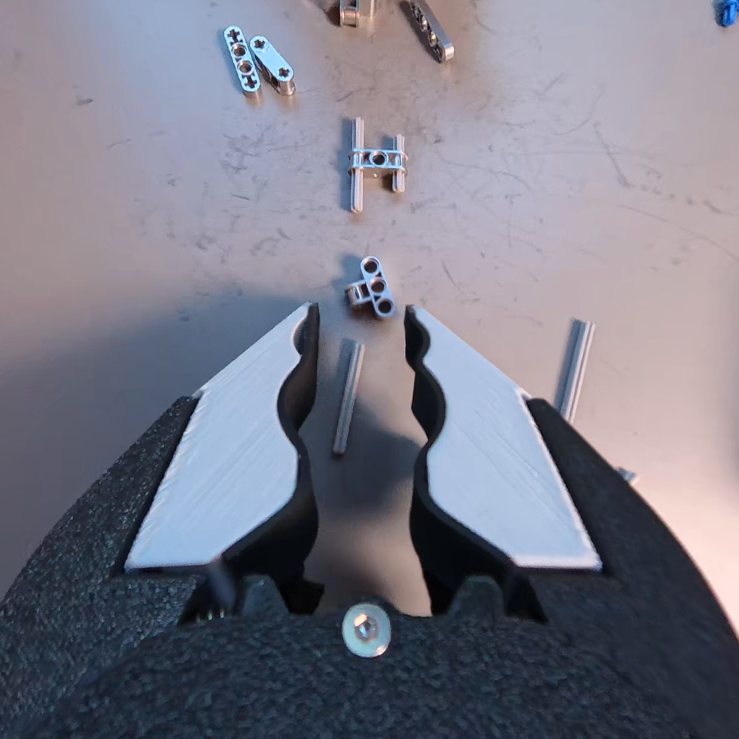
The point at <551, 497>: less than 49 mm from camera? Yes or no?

no

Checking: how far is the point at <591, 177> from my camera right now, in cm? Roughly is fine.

17 cm

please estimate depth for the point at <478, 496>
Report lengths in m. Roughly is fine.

0.07 m

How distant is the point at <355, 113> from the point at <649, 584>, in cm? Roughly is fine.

18 cm

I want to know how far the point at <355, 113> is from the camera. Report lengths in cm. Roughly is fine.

17 cm

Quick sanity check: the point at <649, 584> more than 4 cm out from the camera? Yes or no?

yes

